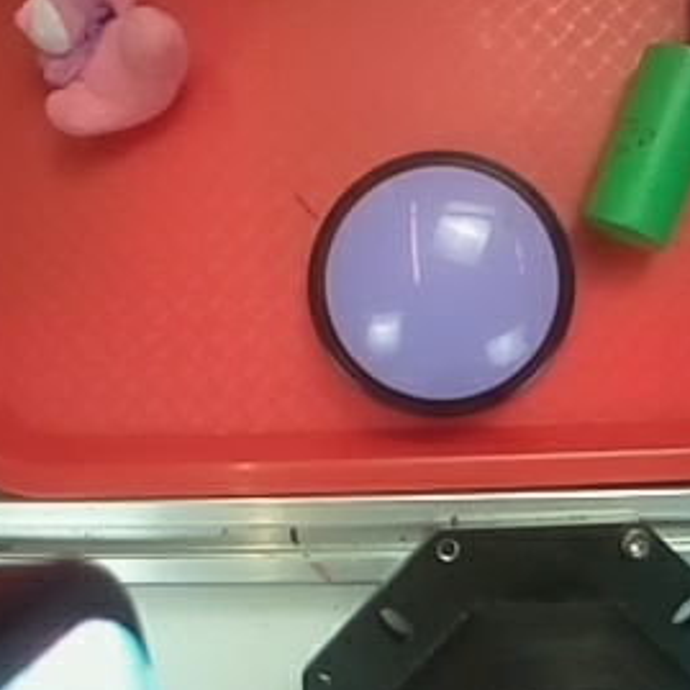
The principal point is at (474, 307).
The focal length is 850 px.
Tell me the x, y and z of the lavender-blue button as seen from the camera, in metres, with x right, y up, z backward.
(-0.009, 0.009, -0.252)
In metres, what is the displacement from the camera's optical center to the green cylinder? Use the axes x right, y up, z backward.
(0.056, 0.051, -0.263)
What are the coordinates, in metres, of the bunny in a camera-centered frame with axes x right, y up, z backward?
(-0.118, 0.086, -0.261)
